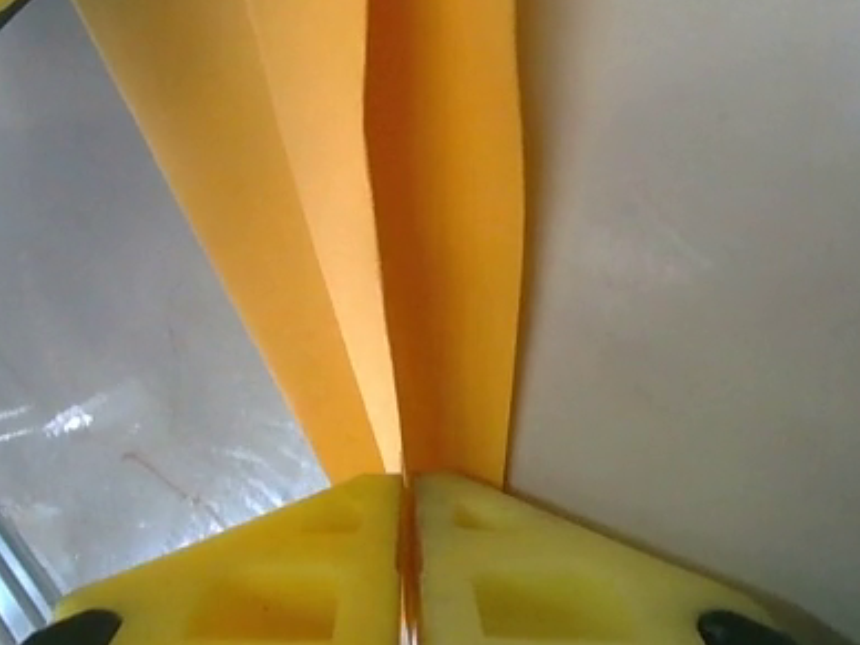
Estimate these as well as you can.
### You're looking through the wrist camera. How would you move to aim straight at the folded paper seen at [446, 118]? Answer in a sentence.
Move the gripper 0.3 cm to the right and 4.3 cm up.

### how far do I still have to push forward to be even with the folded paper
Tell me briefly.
Approximately 0.6 cm.

